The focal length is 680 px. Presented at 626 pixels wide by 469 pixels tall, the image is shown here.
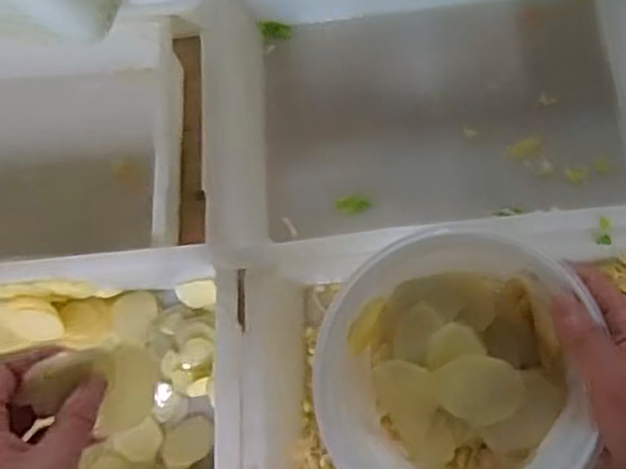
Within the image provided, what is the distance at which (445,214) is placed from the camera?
0.65 m

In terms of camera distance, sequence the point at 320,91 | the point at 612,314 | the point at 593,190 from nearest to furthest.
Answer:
1. the point at 612,314
2. the point at 593,190
3. the point at 320,91

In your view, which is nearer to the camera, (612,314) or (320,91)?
(612,314)

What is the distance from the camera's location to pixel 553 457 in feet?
1.26

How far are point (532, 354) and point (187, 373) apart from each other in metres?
0.35

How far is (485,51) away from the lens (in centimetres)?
63.2

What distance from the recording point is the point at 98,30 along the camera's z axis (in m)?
0.53

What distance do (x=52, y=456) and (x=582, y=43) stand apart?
537mm

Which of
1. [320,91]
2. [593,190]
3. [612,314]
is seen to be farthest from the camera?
[320,91]

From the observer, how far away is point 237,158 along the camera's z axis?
62.5 centimetres

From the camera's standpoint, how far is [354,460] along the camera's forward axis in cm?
39.5

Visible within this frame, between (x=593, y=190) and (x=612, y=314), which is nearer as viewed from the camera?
(x=612, y=314)

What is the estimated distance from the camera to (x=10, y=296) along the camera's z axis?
2.143ft

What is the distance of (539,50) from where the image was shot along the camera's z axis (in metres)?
0.62

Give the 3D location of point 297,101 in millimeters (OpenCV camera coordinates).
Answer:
(-14, -131, 668)

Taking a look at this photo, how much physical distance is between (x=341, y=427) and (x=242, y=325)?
19.8 cm

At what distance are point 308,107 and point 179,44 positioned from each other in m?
0.14

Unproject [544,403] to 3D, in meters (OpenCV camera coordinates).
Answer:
(0.141, 0.102, 0.411)

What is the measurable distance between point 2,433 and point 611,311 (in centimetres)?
32.4

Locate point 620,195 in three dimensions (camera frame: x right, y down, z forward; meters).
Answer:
(0.287, -0.035, 0.598)

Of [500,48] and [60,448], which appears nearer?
[60,448]

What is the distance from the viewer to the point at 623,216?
1.683ft

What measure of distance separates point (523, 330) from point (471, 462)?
0.274 feet
